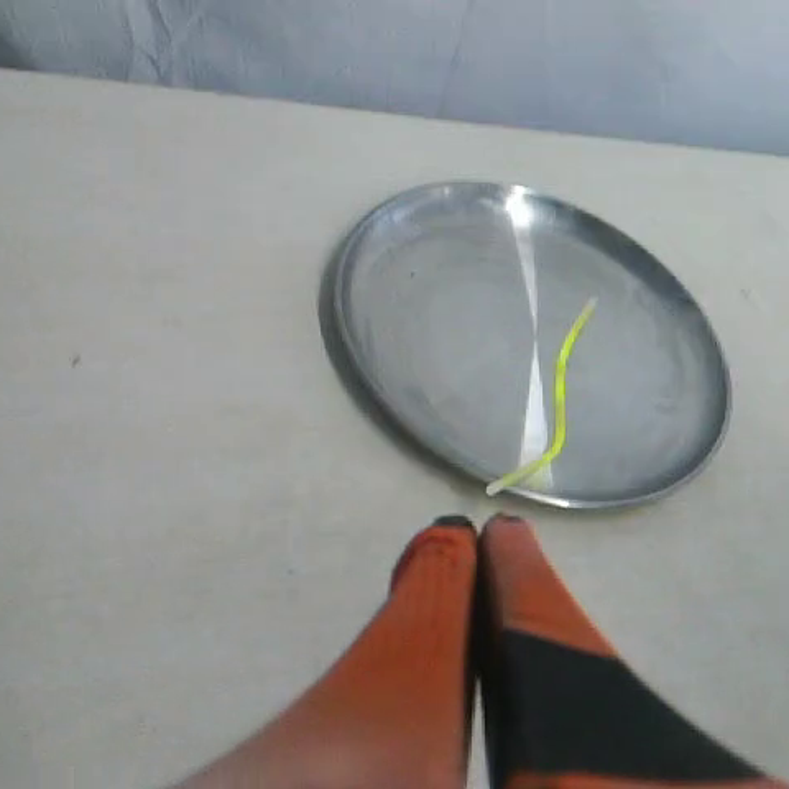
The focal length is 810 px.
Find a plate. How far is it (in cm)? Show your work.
Location: (461, 283)
Edge pixels: (343, 243), (716, 446)
Size in pixels = sqrt((716 - 343)^2 + (446 - 243)^2) = 425 px
Real size ≈ 25.3 cm
Depth = focal length * real size / size in pixels = 810 * 25.3 / 425 = 48.2 cm
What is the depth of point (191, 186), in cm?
49.5
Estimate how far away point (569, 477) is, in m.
0.440
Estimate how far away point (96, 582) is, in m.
0.334
